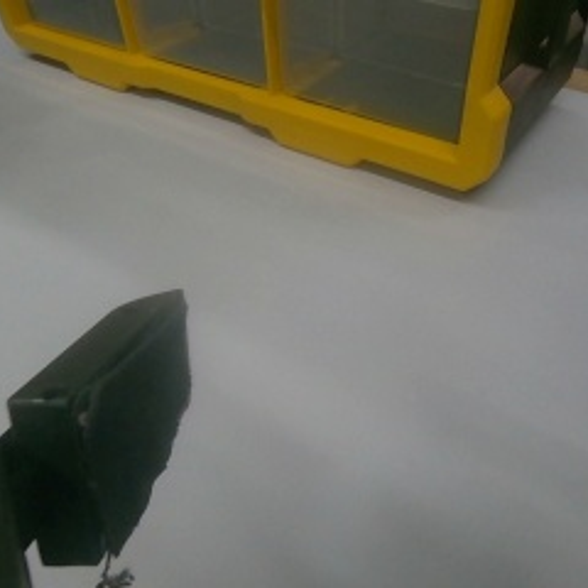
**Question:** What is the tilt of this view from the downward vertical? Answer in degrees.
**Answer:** 45°.

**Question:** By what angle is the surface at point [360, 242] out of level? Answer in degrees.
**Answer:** 0°.

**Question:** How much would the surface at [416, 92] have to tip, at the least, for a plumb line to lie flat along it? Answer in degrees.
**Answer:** 5°.

